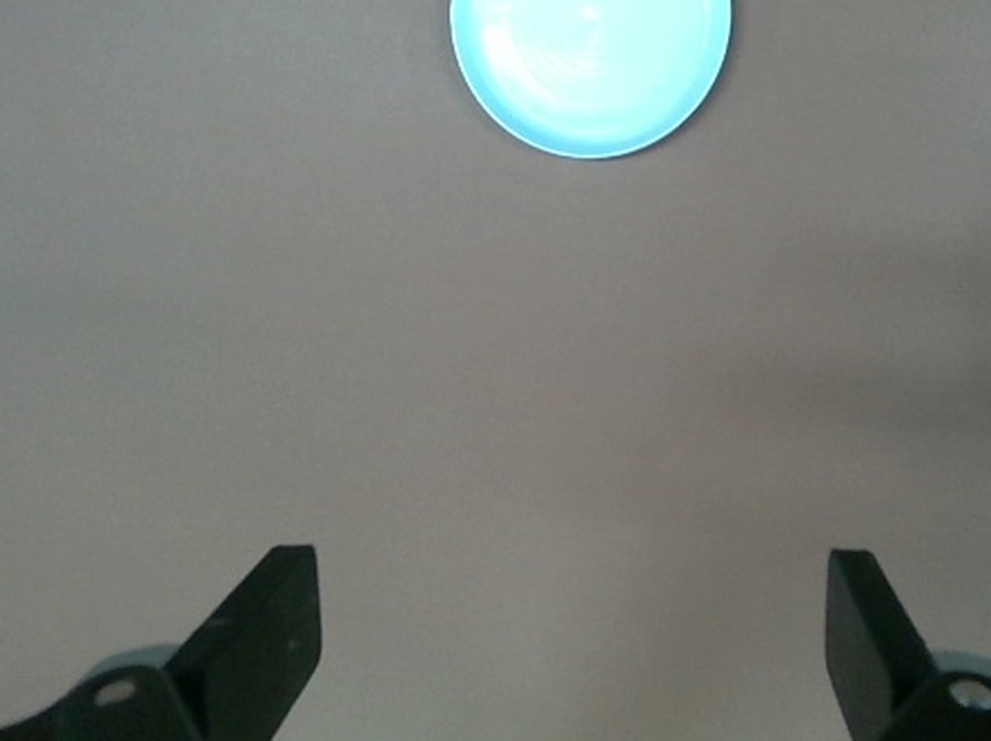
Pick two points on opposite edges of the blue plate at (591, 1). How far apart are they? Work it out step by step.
Physical size ≈ 18.5 cm
Edges: (450, 13), (731, 13)
Size in the image = 731 − 450 = 281 px
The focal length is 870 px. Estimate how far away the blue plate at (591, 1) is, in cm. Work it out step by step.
Distance from the camera = focal length × physical size / size in the image = 870 × 18.5 / 281 = 57.3 cm
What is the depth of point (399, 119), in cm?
60.1
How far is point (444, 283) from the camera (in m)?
0.618
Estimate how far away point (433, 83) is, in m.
0.596
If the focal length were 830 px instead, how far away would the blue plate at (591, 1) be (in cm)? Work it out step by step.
Distance from the camera = focal length × physical size / size in the image = 830 × 18.5 / 281 = 54.6 cm
